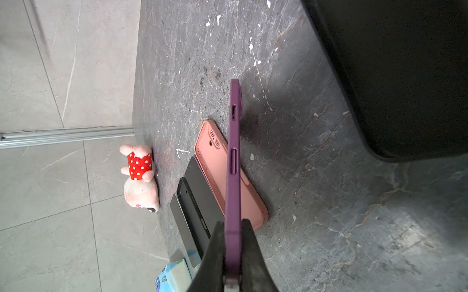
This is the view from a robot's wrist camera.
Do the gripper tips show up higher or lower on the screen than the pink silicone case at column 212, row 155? In the image, the gripper tips appear lower than the pink silicone case at column 212, row 155.
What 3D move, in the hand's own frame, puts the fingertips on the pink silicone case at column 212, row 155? It's 0.033 m to the left, 0.048 m down and 0.156 m forward in the gripper's frame.
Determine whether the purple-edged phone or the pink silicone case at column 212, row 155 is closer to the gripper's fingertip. The answer is the purple-edged phone.
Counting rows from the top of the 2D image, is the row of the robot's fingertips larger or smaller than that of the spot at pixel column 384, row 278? The row number is smaller for the robot's fingertips.
